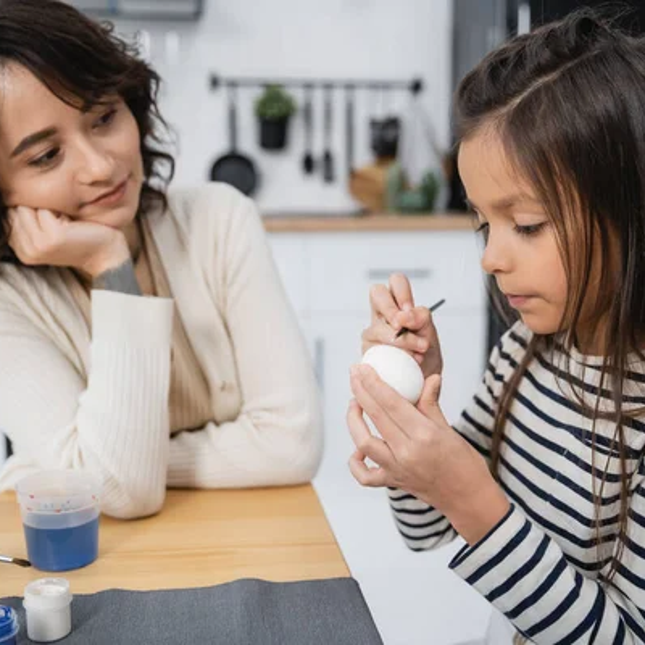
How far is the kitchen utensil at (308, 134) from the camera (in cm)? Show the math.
Endpoints: (308, 85), (308, 174)
Physical span ≈ 35.7 cm
Span in the image = 174 − 85 = 89 px
Focal length ≈ 820 px
Distance = focal length × physical span / span in the image = 820 × 35.7 / 89 = 328.9 cm
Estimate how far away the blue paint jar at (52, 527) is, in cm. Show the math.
Endpoints: (57, 470), (57, 571)
Physical span ≈ 10.8 cm
Span in the image = 571 − 470 = 101 px
Distance = focal length × physical span / span in the image = 820 × 10.8 / 101 = 87.7 cm
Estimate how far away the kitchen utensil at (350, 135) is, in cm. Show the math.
Endpoints: (349, 86), (349, 172)
Physical span ≈ 34.5 cm
Span in the image = 172 − 86 = 86 px
Distance = focal length × physical span / span in the image = 820 × 34.5 / 86 = 329.0 cm
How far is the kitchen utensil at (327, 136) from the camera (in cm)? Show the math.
Endpoints: (326, 90), (328, 183)
Physical span ≈ 37.0 cm
Span in the image = √((328 − 326)² + (183 − 90)²) = 93 px
Distance = focal length × physical span / span in the image = 820 × 37.0 / 93 = 326.2 cm
